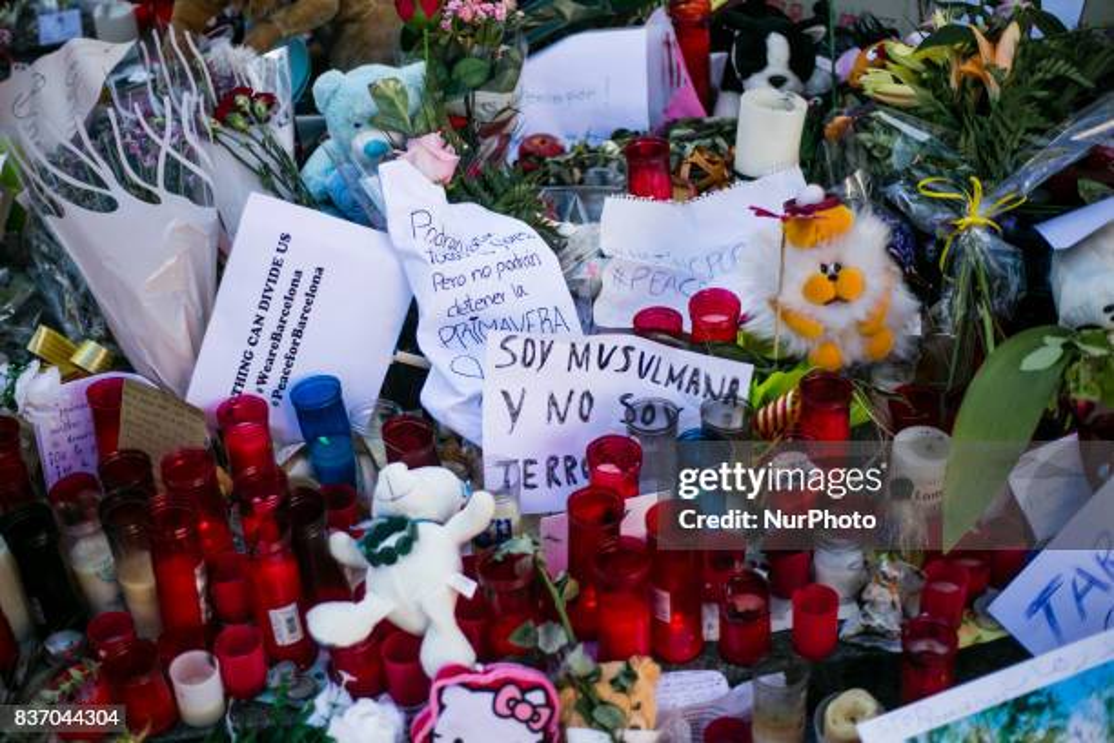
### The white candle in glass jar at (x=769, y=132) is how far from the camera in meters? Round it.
About 2.1 meters

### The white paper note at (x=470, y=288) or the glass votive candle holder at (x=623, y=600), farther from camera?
The white paper note

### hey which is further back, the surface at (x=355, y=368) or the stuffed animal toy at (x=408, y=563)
The surface at (x=355, y=368)

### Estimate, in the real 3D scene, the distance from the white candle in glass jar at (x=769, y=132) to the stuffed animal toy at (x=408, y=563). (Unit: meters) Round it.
About 0.8 meters

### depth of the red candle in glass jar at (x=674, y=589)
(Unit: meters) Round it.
About 1.6 meters

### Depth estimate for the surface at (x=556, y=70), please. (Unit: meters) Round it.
About 2.4 meters

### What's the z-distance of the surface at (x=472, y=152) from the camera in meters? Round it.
About 2.0 meters

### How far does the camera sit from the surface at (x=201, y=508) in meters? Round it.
About 1.7 meters

